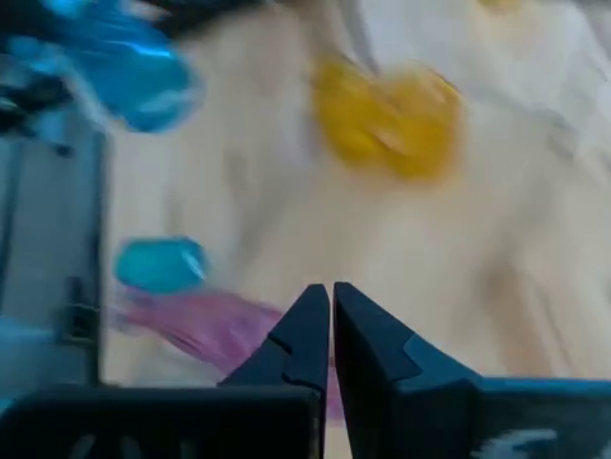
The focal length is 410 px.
[INFO] the point at [275, 207] z-depth (cm): 48.9
[INFO] the point at [341, 228] depth estimate (cm): 40.1
[INFO] the point at [107, 365] distance from viewpoint (cm): 50.5
[INFO] camera-to-point at [425, 258] distance (cm): 36.3
[INFO] distance from the point at [275, 207] to the point at [107, 365] (cm): 28.9
[INFO] the point at [507, 194] z distance from camera (cm): 35.5
